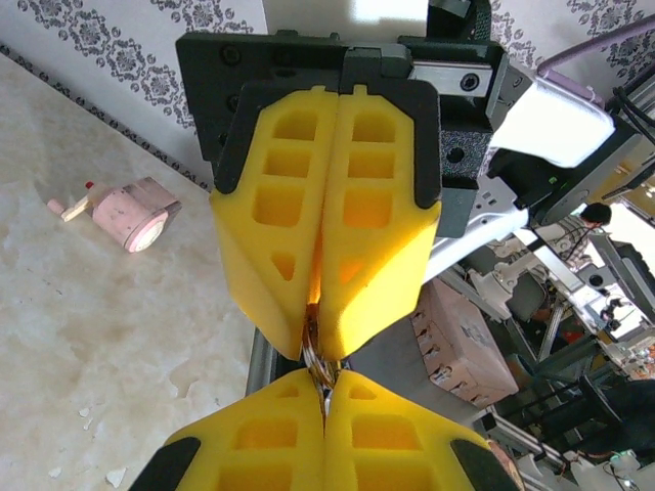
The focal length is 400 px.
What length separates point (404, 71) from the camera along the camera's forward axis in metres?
0.11

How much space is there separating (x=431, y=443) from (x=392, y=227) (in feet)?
0.14

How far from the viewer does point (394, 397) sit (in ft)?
0.26

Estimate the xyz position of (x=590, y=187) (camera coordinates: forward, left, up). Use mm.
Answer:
(403, -272, 62)

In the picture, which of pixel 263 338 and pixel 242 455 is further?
pixel 263 338

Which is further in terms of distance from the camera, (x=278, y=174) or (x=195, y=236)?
(x=195, y=236)

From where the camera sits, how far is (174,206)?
495 millimetres

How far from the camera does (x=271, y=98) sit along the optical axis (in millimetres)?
105

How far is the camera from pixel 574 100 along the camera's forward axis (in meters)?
0.31

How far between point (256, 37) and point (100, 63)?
0.65m

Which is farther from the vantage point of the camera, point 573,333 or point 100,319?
point 573,333

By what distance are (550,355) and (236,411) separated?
3.88m

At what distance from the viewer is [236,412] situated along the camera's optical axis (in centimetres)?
7.3

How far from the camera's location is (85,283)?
0.40 metres

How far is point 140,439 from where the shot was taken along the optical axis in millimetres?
339

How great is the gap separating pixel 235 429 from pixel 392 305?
1.74 inches

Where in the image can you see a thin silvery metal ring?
[314, 357]

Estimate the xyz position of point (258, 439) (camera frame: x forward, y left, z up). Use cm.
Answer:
(7.3, 1.1, -3.5)
